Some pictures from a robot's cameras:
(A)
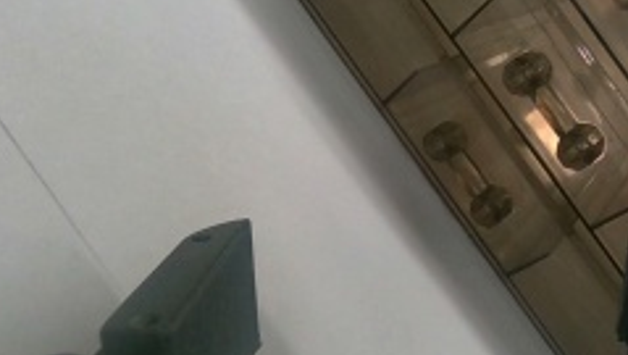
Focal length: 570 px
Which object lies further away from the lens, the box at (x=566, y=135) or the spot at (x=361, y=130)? The spot at (x=361, y=130).
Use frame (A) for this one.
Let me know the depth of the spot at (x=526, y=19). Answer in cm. 15.5 cm.
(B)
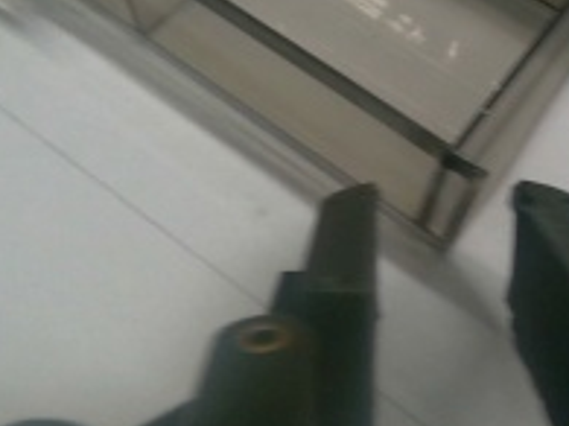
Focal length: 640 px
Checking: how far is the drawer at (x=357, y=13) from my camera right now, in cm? 14.5 cm.
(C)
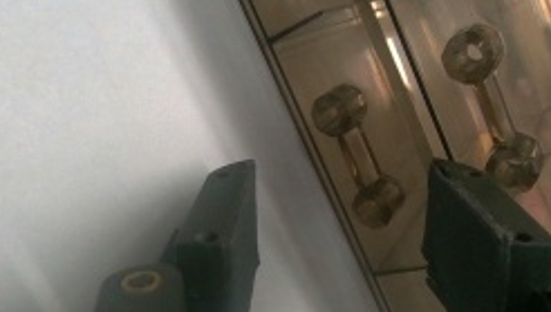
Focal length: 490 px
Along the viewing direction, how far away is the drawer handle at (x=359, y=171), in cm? 12.3 cm.
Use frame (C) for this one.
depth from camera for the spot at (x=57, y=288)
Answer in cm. 8.0 cm.
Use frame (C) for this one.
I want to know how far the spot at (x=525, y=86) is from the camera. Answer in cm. 10.0 cm.
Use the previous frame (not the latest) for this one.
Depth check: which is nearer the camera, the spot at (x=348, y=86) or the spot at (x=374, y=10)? The spot at (x=348, y=86).
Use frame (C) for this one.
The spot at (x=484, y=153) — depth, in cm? 10.6 cm.
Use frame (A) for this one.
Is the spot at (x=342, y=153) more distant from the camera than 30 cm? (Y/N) N.
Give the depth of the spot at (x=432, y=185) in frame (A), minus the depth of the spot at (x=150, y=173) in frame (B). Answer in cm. 6.4 cm.
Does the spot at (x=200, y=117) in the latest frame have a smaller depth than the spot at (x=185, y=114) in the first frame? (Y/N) Y.
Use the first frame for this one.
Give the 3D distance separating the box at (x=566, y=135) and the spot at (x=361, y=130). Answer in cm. 6.4 cm.
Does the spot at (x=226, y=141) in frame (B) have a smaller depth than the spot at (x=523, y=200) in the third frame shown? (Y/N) N.
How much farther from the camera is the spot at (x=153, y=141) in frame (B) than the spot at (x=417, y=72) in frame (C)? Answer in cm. 2.2 cm.
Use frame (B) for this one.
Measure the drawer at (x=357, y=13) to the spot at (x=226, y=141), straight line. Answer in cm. 4.5 cm.
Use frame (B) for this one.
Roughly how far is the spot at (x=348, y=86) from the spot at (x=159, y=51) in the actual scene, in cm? 4.7 cm.
